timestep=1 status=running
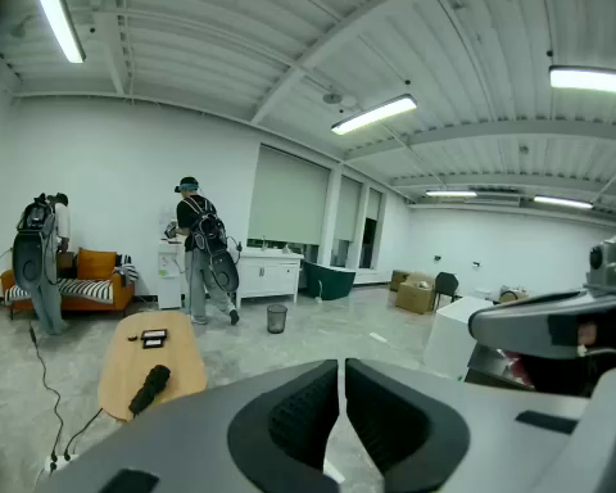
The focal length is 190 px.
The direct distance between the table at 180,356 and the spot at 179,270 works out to 172 centimetres.
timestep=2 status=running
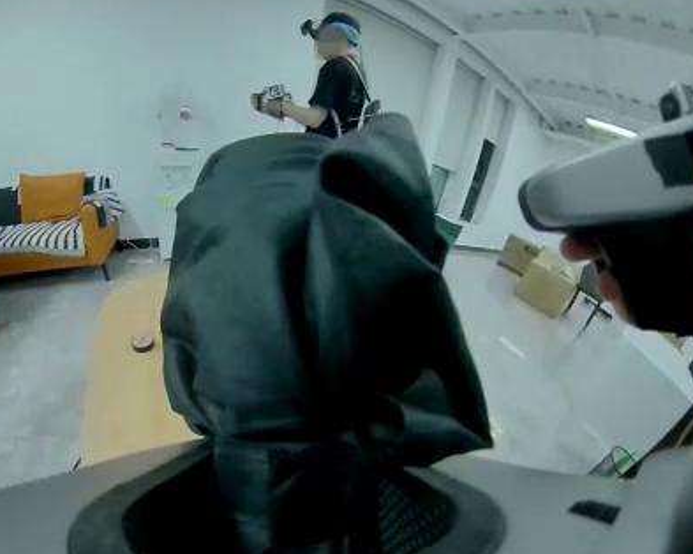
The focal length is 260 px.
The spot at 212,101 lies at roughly 168 centimetres from the camera.
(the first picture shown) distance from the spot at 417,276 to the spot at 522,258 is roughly 284 centimetres
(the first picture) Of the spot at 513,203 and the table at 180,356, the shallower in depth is the table at 180,356.
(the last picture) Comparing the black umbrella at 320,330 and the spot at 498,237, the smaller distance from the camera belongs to the black umbrella at 320,330.
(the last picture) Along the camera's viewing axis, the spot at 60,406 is 55 centimetres out.
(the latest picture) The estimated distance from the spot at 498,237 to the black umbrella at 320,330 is 554 centimetres.
